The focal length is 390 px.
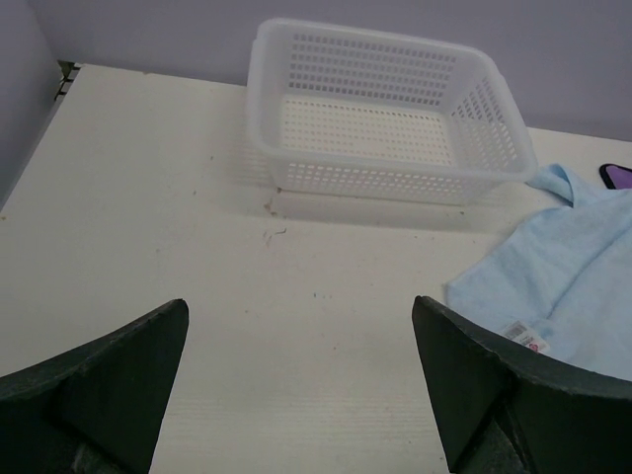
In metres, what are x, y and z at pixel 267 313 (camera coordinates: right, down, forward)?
(-0.059, 0.079, 0.414)

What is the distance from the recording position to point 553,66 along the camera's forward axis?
1.959 feet

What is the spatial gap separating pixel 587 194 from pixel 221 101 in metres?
0.583

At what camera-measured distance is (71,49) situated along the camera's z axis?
0.559 m

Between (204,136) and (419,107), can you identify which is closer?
(204,136)

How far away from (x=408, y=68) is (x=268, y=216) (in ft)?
1.055

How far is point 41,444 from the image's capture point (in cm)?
6.9

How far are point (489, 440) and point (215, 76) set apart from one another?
0.629 metres

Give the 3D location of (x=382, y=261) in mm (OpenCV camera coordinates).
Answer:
(74, 26, 473)

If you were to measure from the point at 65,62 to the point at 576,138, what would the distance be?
33.39 inches

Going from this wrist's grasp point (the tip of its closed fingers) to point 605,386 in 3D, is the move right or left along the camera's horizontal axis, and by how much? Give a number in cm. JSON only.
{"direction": "right", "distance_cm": 5.7}

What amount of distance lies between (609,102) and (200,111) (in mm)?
678

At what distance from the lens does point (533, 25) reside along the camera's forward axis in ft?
1.780

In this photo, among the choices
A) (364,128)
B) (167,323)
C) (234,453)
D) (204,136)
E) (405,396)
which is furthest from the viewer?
(364,128)

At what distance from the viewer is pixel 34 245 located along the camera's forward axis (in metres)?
0.410

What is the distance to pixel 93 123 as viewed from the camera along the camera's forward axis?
0.513 meters

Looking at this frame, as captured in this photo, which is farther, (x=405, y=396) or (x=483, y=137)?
(x=483, y=137)

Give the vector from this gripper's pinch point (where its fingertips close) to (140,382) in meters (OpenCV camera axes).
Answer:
(-0.043, 0.015, -0.041)

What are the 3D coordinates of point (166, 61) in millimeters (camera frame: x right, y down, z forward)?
(-236, -270, 578)

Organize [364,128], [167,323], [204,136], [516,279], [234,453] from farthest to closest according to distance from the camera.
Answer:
1. [364,128]
2. [204,136]
3. [516,279]
4. [234,453]
5. [167,323]

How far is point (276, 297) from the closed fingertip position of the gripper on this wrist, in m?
0.282

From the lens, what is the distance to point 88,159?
0.481m

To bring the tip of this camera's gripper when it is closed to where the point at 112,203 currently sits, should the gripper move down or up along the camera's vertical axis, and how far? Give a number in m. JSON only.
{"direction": "up", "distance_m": 0.067}

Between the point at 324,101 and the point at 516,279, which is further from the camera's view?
the point at 324,101

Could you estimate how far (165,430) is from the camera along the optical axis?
0.341 m

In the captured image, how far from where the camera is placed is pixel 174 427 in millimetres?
343

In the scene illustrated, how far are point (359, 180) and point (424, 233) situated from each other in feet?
0.383
